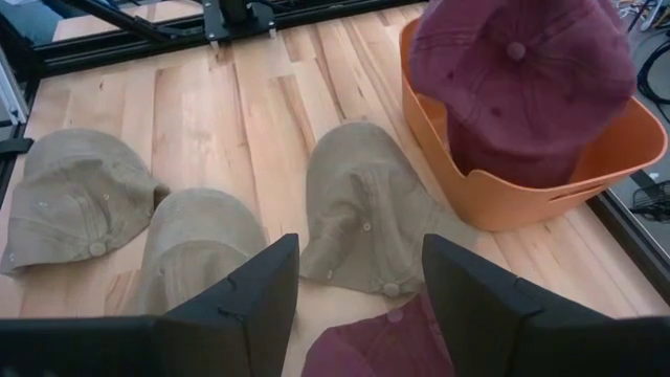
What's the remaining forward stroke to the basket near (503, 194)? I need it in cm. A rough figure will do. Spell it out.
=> Nineteen centimetres.
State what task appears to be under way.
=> Sorting caps into a bin
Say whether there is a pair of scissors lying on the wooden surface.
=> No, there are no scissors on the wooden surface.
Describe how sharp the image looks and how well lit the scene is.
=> The scene is evenly lit and clear enough to make out, though the image is slightly soft.
